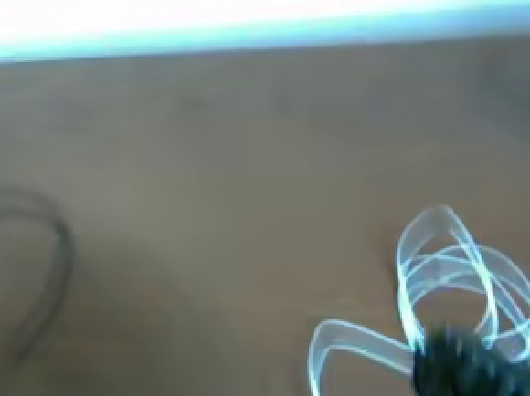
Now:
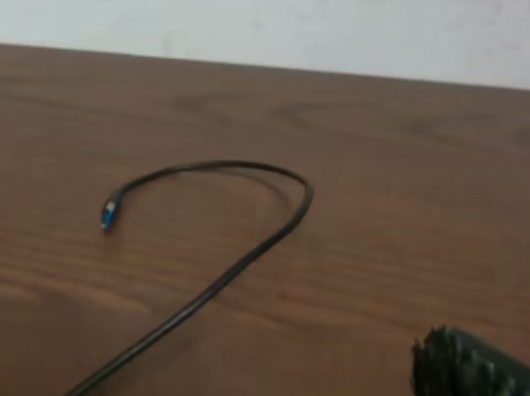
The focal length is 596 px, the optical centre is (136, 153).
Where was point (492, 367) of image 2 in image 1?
on the gripper
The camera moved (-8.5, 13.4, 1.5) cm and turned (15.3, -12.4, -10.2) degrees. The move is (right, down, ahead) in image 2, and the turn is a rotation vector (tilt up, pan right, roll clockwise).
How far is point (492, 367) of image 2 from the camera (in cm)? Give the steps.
In image 1: it moves with the camera, so can't triangulate
Depth by eye ~ 7.8 cm
